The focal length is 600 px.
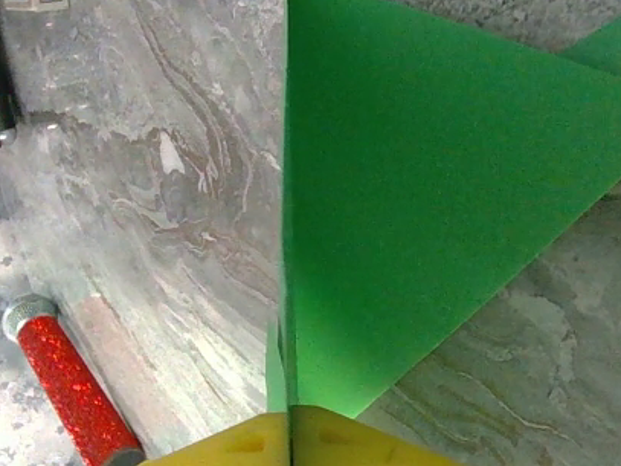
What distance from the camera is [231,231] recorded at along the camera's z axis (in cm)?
21.4

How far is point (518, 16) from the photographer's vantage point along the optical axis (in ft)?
0.330

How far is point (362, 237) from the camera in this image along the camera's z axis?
12.7 cm

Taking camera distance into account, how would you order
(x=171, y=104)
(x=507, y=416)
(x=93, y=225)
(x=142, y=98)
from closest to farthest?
(x=507, y=416) → (x=171, y=104) → (x=142, y=98) → (x=93, y=225)

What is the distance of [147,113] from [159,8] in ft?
0.167

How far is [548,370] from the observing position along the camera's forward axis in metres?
0.119

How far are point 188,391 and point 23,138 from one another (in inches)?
11.02

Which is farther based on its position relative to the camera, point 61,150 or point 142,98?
point 61,150

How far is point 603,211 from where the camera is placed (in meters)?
0.100

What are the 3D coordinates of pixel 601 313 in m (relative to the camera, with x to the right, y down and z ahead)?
(0.051, 0.014, 0.106)

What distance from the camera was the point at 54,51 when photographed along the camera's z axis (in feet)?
1.079

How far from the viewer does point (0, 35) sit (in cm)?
42.4

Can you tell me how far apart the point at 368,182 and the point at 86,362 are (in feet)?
1.619

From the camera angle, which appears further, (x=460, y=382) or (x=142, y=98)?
(x=142, y=98)

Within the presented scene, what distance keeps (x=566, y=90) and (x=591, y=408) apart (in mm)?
60

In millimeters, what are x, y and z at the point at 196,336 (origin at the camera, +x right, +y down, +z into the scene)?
(-54, 48, 279)

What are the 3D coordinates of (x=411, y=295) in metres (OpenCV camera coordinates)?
(0.022, 0.013, 0.130)

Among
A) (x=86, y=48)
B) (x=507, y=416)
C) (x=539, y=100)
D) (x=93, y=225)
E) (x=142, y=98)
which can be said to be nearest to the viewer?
(x=539, y=100)

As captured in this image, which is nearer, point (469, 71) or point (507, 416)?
point (469, 71)

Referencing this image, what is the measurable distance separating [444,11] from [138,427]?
409 millimetres

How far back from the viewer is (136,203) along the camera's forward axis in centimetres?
29.1

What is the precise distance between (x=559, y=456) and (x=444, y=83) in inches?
3.11

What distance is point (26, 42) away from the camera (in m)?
0.373
